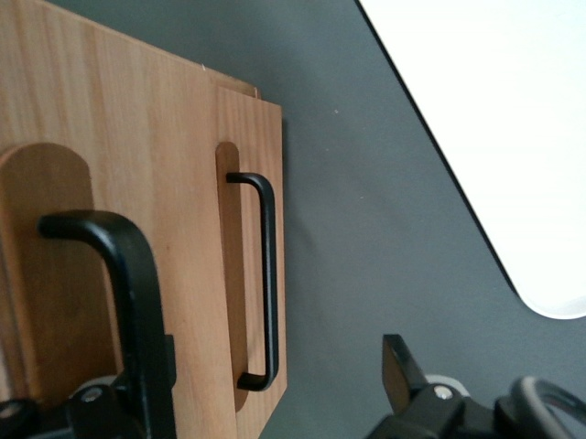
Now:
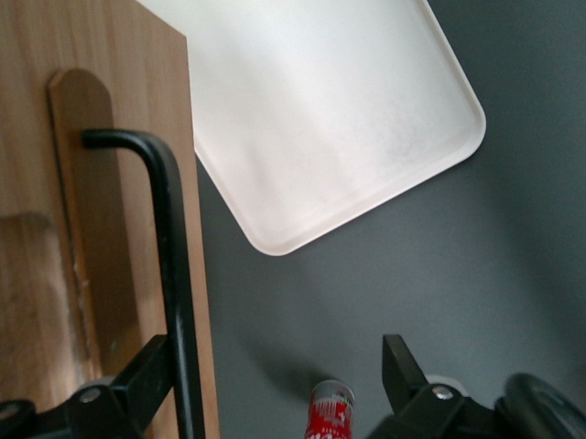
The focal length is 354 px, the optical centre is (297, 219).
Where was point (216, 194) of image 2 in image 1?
[474, 237]
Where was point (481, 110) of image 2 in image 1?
out of view
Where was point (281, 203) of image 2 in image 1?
[569, 254]
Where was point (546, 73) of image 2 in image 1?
out of view
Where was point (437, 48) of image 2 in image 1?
out of view
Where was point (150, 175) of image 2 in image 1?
moved
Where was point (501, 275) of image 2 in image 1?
out of view
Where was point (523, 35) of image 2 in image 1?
out of view
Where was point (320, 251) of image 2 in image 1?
out of view
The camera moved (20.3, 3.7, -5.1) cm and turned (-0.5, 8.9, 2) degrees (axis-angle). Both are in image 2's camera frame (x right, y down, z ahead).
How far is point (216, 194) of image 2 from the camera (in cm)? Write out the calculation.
Match in image 1: (474, 237)
Lens distortion: small
With the camera's turn undone = (474, 237) rotated by (0.5, -8.9, -2) degrees = (410, 228)
Shift in x = 410 - 216 = 194 px
Pixels from centre = 410 - 297 = 113 px
Depth = (focal length * move right - pixels from centre * move ahead) / shift = (354 * 20.3 - 113 * (-5.1)) / 194 = (7186.2 - (-576.3)) / 194 = 7762.5 / 194 = 40.0 cm
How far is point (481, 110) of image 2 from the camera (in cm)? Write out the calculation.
Match in image 1: out of view, so can't triangulate
Depth by eye ≈ 33.1 cm
